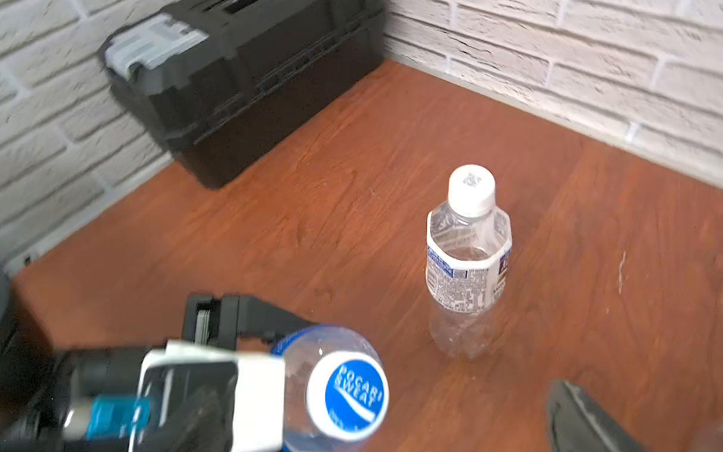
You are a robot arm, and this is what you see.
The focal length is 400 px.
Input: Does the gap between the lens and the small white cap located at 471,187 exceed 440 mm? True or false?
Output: false
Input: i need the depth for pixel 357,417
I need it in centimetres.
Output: 20.1
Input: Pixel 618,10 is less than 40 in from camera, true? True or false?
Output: true
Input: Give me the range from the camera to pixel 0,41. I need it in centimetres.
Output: 47.5
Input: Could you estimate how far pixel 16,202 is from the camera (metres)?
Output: 0.549
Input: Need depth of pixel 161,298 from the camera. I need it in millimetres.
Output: 526
